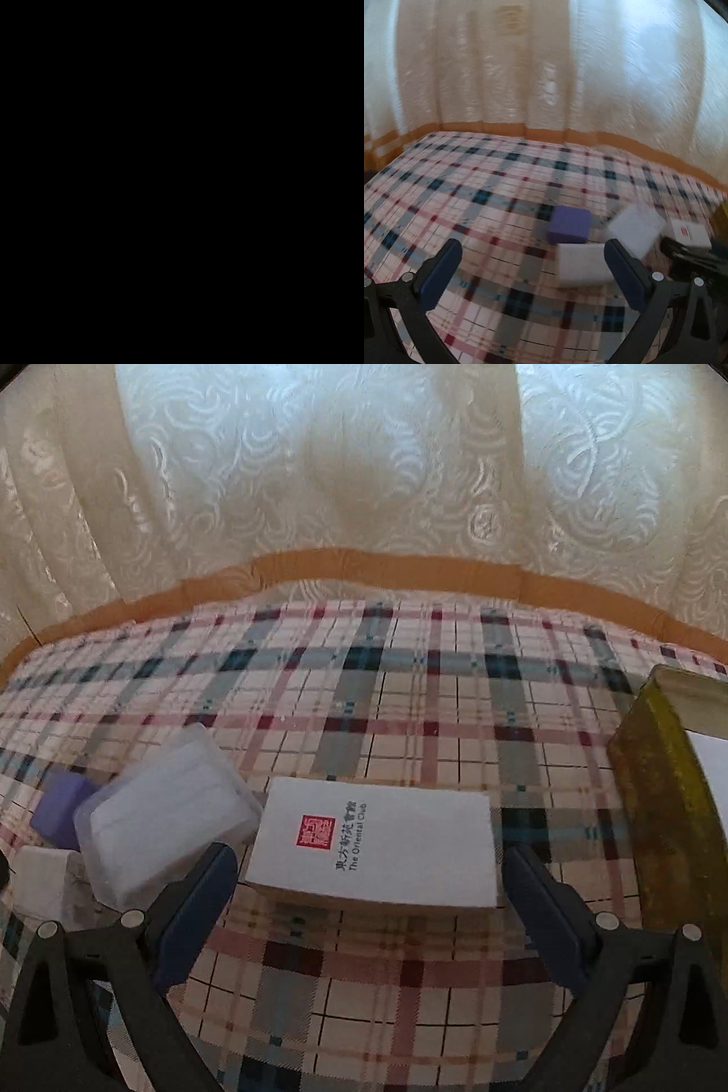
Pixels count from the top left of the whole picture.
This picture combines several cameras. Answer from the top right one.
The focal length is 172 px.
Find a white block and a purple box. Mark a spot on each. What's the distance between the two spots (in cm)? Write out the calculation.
White block: at (582, 265), depth ≈ 12.5 cm
Purple box: at (569, 228), depth ≈ 15.4 cm
Gap in the image plane ≈ 2.5 cm
Depth gap = 15.4 − 12.5 = 2.9 cm
Total distance = √(gap in the image plane² + depth gap²) = √(2.5² + 2.9²) = 3.8 cm
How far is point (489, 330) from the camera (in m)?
0.098
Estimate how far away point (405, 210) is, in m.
0.185
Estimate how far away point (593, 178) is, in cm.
25.5
